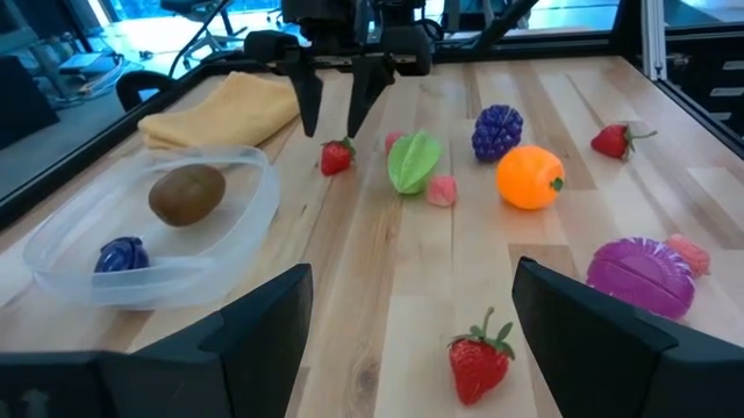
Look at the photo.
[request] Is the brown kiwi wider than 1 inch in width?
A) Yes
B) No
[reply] A
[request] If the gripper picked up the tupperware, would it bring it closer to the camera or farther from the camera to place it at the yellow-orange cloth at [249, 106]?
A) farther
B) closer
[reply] A
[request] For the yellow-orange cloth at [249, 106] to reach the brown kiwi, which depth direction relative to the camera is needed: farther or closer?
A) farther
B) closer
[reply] B
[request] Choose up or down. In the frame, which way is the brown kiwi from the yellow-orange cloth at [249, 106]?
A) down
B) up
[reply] A
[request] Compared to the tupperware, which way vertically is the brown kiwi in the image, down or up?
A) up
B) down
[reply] A
